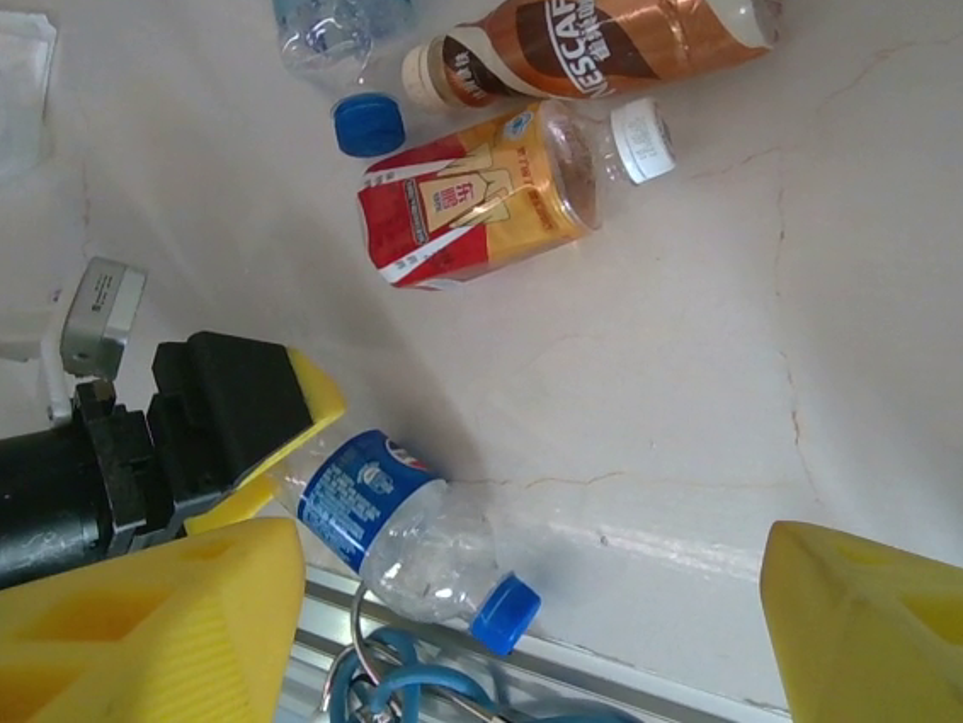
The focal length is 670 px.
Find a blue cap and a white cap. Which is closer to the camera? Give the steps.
Blue cap: pixel (511, 611), depth ≈ 28.3 cm
White cap: pixel (642, 136), depth ≈ 24.9 cm
Depths: 24.9 < 28.3
Closer to the camera: white cap
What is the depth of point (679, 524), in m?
0.286
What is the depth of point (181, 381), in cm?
24.6
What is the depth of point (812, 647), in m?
0.079
